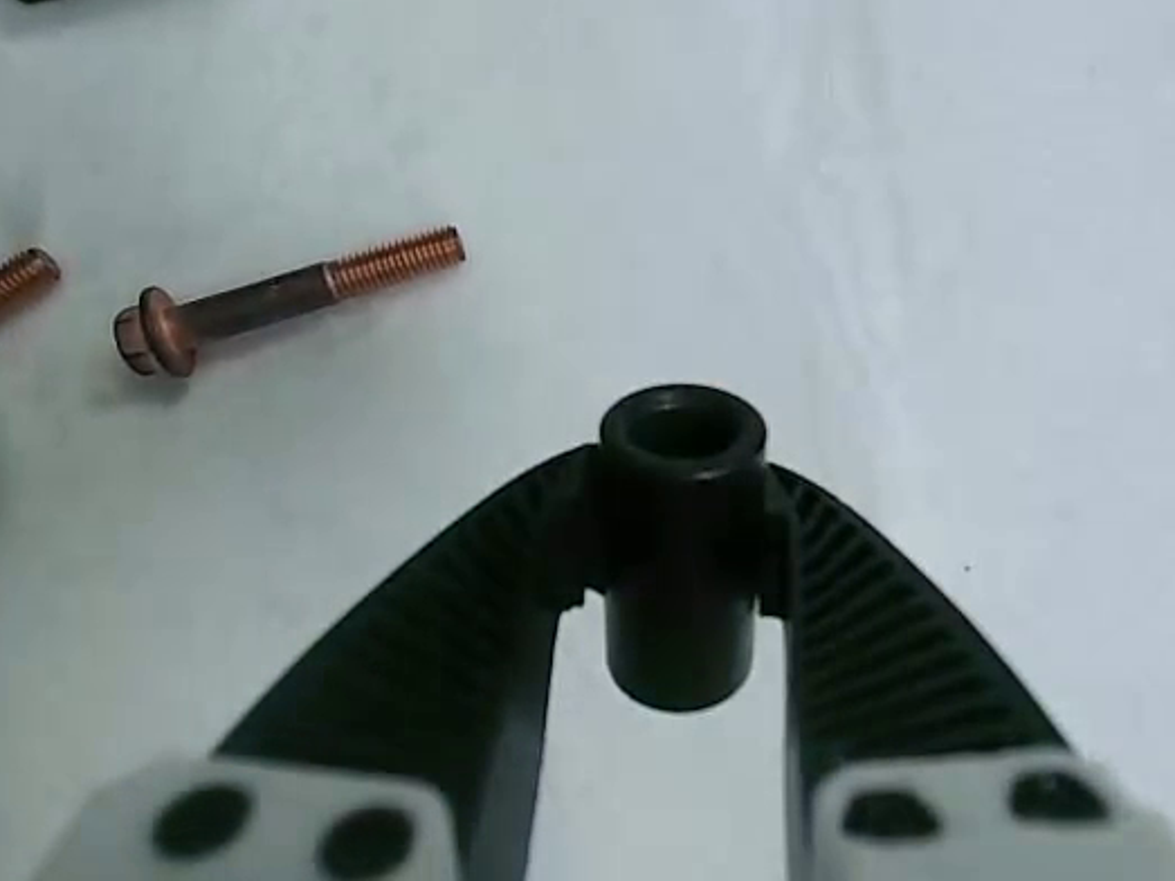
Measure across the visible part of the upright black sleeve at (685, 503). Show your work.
Real size ~ 4.3 cm
Edge pixels: (682, 384), (691, 710)
Apparent size = sqrt((691 - 682)**2 + (710 - 384)**2) = 326 px
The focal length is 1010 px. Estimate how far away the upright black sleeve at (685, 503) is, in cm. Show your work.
Distance from the camera = focal length * real size / apparent size = 1010 * 4.3 / 326 = 13.3 cm
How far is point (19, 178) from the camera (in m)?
0.231
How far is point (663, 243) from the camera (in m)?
0.233
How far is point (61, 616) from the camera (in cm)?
22.2
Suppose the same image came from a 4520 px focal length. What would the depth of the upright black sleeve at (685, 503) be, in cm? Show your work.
Distance from the camera = focal length * real size / apparent size = 4520 * 4.3 / 326 = 59.6 cm
